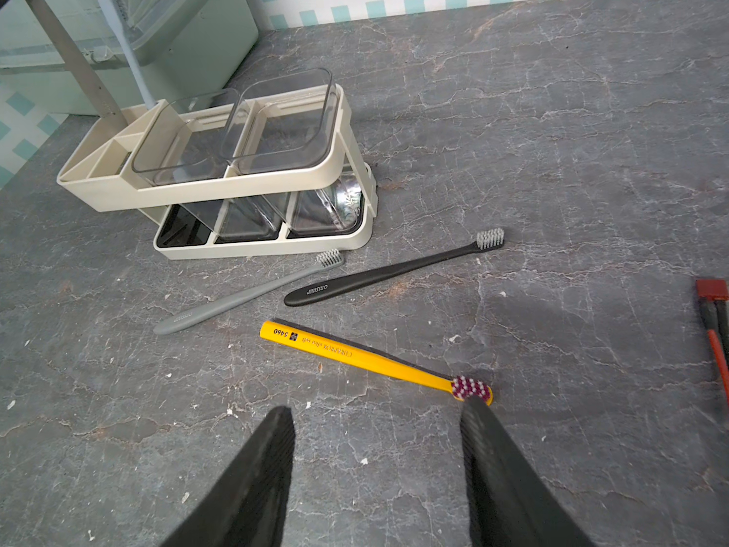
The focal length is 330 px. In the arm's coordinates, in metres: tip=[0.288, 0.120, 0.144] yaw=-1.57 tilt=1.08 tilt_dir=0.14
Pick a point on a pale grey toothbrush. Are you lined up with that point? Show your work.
Pale grey toothbrush: at (185, 320)
Where the gripper would land if lowered straight down: (426, 459)
Offset right in the picture ≈ -0.208 m
Offset up in the picture ≈ 0.100 m
Picture right, in the arm's axes = (cos(yaw), sin(yaw)) = (cos(-1.57), sin(-1.57)) = (0.001, -1.000)
Picture up, in the arm's axes = (-sin(yaw), cos(yaw)) = (1.000, 0.001)
Move = offset right × picture right + offset up × picture up = -0.208 × (0.001, -1.000) + 0.100 × (1.000, 0.001) = (0.100, 0.208) m
Target = tip + move = (0.288, 0.120) + (0.100, 0.208) = (0.388, 0.328) m
Length of the move = √(0.100² + 0.208²) = 0.231 m
Lined up (within 0.02 m)? 0.231 ≥ 0.02, so no
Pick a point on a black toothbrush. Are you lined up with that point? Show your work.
Black toothbrush: at (491, 238)
Where the gripper would land if lowered straight down: (426, 459)
Offset right in the picture ≈ 0.063 m
Offset up in the picture ≈ 0.134 m
Picture right, in the arm's axes = (cos(yaw), sin(yaw)) = (cos(-1.57), sin(-1.57)) = (0.001, -1.000)
Picture up, in the arm's axes = (-sin(yaw), cos(yaw)) = (1.000, 0.001)
Move = offset right × picture right + offset up × picture up = 0.063 × (0.001, -1.000) + 0.134 × (1.000, 0.001) = (0.134, -0.063) m
Target = tip + move = (0.288, 0.120) + (0.134, -0.063) = (0.422, 0.057) m
Length of the move = √(0.134² + (-0.063)²) = 0.148 m
Lined up (within 0.02 m)? 0.148 ≥ 0.02, so no
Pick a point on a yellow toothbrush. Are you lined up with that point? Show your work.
Yellow toothbrush: at (295, 338)
Where the gripper would land if lowered straight down: (426, 459)
Offset right in the picture ≈ -0.095 m
Offset up in the picture ≈ 0.076 m
Picture right, in the arm's axes = (cos(yaw), sin(yaw)) = (cos(-1.57), sin(-1.57)) = (0.001, -1.000)
Picture up, in the arm's axes = (-sin(yaw), cos(yaw)) = (1.000, 0.001)
Move = offset right × picture right + offset up × picture up = -0.095 × (0.001, -1.000) + 0.076 × (1.000, 0.001) = (0.076, 0.095) m
Target = tip + move = (0.288, 0.120) + (0.076, 0.095) = (0.364, 0.215) m
Length of the move = √(0.076² + 0.095²) = 0.122 m
Lined up (within 0.02 m)? 0.122 ≥ 0.02, so no
